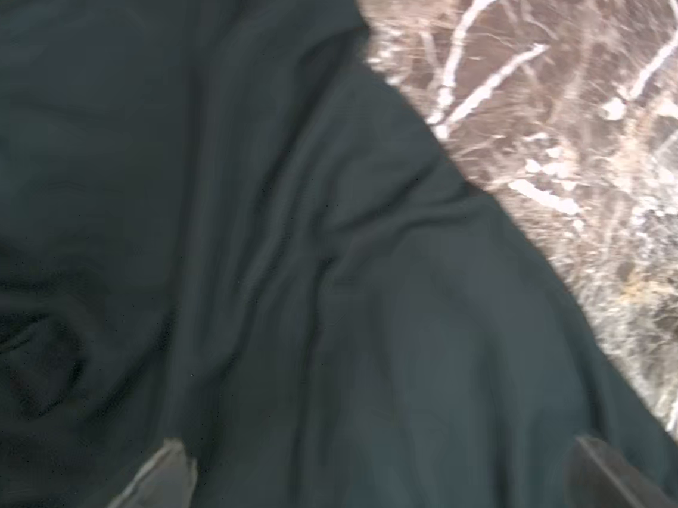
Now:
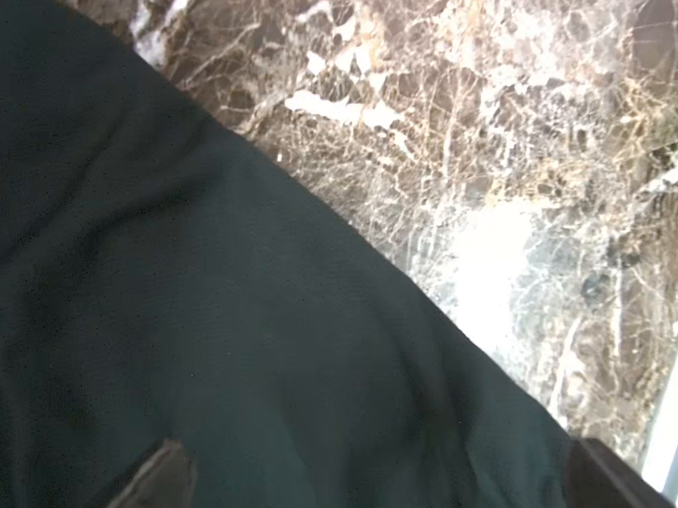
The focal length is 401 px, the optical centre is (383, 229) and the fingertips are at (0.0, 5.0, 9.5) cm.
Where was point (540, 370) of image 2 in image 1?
[658, 408]
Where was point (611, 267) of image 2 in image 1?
out of view
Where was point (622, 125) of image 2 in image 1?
out of view
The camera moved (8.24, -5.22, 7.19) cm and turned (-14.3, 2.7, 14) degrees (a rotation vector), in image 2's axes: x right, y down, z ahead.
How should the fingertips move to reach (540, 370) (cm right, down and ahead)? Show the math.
In image 1: (658, 408)
Lens distortion: small
With the camera's turn undone = (658, 408) rotated by (14.3, -2.7, -14) degrees = (638, 234)
Disparity in y = 234 - 370 = -136 px
Pixels from centre = 234 - 229 = 5 px
Depth = (focal length × move down - pixels from centre × move ahead) / disparity = (401 × (-5.22) - 5 × 7.19) / (-136) = (-2093.22 - 35.95) / (-136) = -2129.17 / (-136) = 15.7 cm
Right of the camera ≈ 6.2 cm
Down from the camera ≈ 5.2 cm
Offset = (right, down, depth) - fingertips = (6.2, 5.2, 15.7) - (0.0, 5.0, 9.5) = (6.2, 0.2, 6.2) cm
Between the fingers? no
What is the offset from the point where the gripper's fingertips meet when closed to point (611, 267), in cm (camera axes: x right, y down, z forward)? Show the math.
In image 1: out of view, so can't triangulate
Estimated depth ≈ 15.3 cm
Right of the camera = (x - centre x) × depth / focal length = (611 - 383) × 15.3 / 401 = 8.7 cm
Down from the camera = (y - centre y) × depth / focal length = (267 - 229) × 15.3 / 401 = 1.4 cm
Offset = (right, down, depth) - fingertips = (8.7, 1.4, 15.3) - (0.0, 5.0, 9.5) = (8.7, -3.6, 5.8) cm
Between the fingers? no
